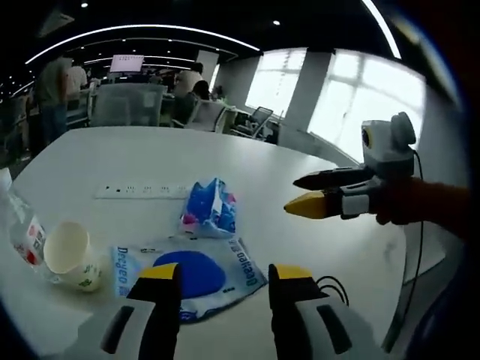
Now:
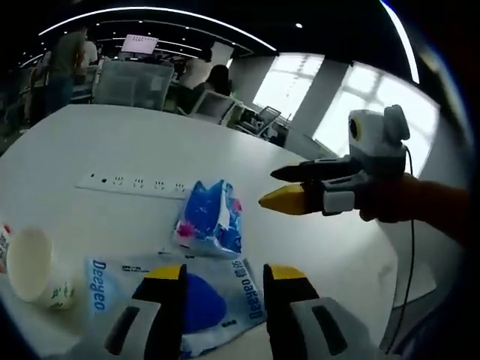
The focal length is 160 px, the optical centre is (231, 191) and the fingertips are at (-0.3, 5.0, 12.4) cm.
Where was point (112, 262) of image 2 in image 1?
[132, 247]
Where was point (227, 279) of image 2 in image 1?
[225, 253]
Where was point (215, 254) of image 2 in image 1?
[214, 236]
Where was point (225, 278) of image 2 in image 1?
[223, 253]
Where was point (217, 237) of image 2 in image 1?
[214, 222]
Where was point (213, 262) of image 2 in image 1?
[212, 241]
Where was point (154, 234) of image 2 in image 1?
[164, 225]
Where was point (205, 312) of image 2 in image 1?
[207, 281]
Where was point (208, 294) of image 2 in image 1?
[208, 266]
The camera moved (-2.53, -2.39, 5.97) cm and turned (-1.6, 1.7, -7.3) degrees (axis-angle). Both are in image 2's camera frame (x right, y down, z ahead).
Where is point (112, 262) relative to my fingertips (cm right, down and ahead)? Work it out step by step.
Match in image 1: (132, 247)
Lens distortion: too large to triangulate
Depth by eye ≈ 13.9 cm
Right of the camera ≈ -14.6 cm
Down from the camera ≈ 8.7 cm
Offset = (right, down, depth) - fingertips = (-14.6, 8.7, 13.9) - (-0.3, 5.0, 12.4) = (-14.3, 3.7, 1.5) cm
Between the fingers? no
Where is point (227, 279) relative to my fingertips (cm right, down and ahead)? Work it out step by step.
Match in image 1: (225, 253)
Lens distortion: too large to triangulate
Depth by eye ≈ 18.8 cm
Right of the camera ≈ -0.6 cm
Down from the camera ≈ 11.7 cm
Offset = (right, down, depth) - fingertips = (-0.6, 11.7, 18.8) - (-0.3, 5.0, 12.4) = (-0.3, 6.7, 6.4) cm
Between the fingers? no
